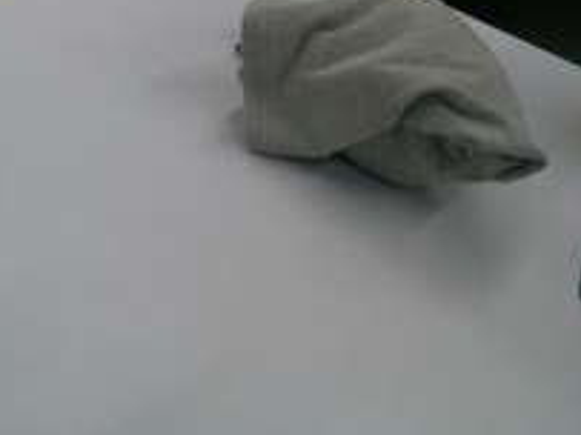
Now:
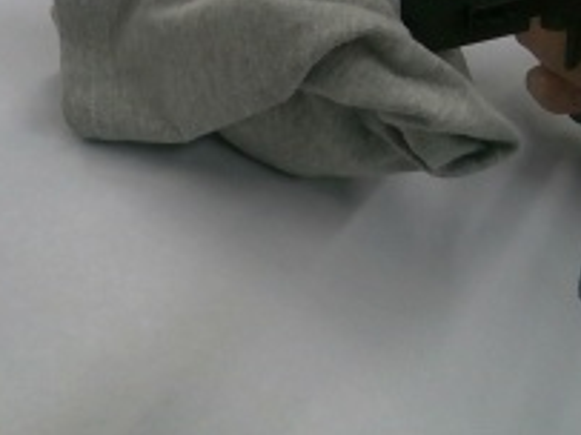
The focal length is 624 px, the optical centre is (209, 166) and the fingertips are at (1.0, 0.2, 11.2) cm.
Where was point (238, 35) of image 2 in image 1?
[361, 88]
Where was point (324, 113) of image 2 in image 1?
[416, 138]
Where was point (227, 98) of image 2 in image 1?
[352, 128]
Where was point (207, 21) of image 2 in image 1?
[341, 79]
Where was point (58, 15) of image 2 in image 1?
[243, 75]
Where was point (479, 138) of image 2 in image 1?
[515, 156]
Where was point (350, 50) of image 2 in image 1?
[429, 99]
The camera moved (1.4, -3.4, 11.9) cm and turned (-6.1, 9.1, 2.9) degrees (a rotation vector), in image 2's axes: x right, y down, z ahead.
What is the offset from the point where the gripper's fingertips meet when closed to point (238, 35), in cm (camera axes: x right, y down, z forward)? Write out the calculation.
Same point in image 1: (361, 88)
Lens distortion: small
Without the rotation = (361, 88) rotated by (6.1, -9.1, -2.9) degrees = (255, 17)
Shift in y = 17 - 35 = -18 px
Pixels from centre = 17 - 166 = -149 px
Depth = (focal length * move down - pixels from centre * move ahead) / shift = (624 * (-3.4) - (-149) * 11.9) / (-18) = (-2121.6 - (-1773.1)) / (-18) = -348.5 / (-18) = 19.4 cm
Right of the camera = (x - centre x) * depth / focal length = (238 - 209) * 19.4 / 624 = 0.9 cm
Down from the camera = (y - centre y) * depth / focal length = (35 - 166) * 19.4 / 624 = -4.1 cm
From the fingertips = (right, down, depth) - fingertips = (0.9, -4.1, 19.4) - (1.0, 0.2, 11.2) = (-0.1, -4.3, 8.2) cm
Between the fingers? no
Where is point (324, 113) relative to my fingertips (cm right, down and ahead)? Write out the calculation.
Same point in image 1: (416, 138)
Lens distortion: small
Without the rotation = (416, 138) rotated by (6.1, -9.1, -2.9) degrees = (309, 65)
Shift in y = 65 - 113 = -48 px
Pixels from centre = 65 - 166 = -101 px
Depth = (focal length * move down - pixels from centre * move ahead) / shift = (624 * (-3.4) - (-101) * 11.9) / (-48) = (-2121.6 - (-1201.9)) / (-48) = -919.7 / (-48) = 19.2 cm
Right of the camera = (x - centre x) * depth / focal length = (324 - 209) * 19.2 / 624 = 3.5 cm
Down from the camera = (y - centre y) * depth / focal length = (113 - 166) * 19.2 / 624 = -1.6 cm
From the fingertips = (right, down, depth) - fingertips = (3.5, -1.6, 19.2) - (1.0, 0.2, 11.2) = (2.5, -1.8, 8.0) cm
Between the fingers? no
